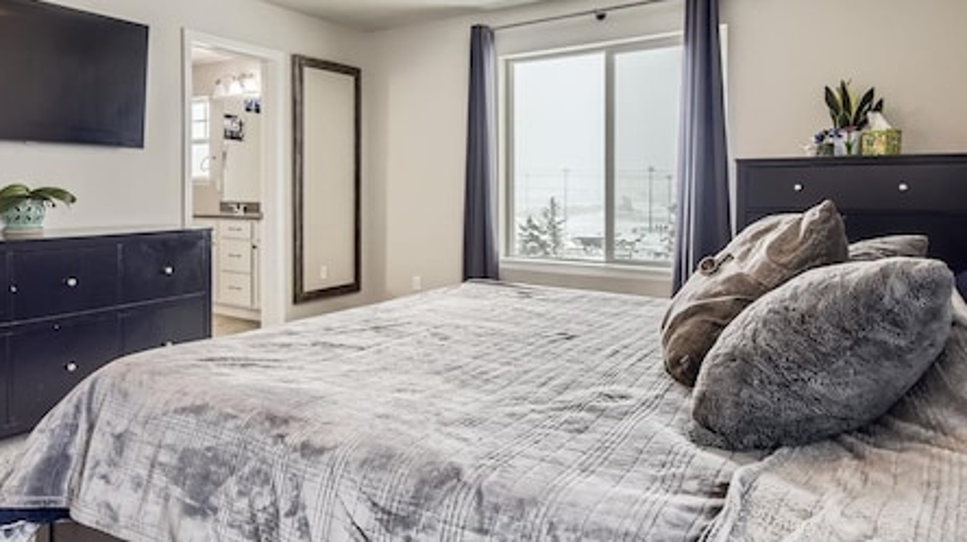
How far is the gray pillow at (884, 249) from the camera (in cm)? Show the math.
Edge pixels: (848, 250), (929, 245)
Actual size ≈ 23.1 cm
Size in pixels = √((929 - 848)² + (250 - 245)²) = 81 px
Focal length ≈ 680 px
Depth = focal length × actual size / size in pixels = 680 × 23.1 / 81 = 193.9 cm
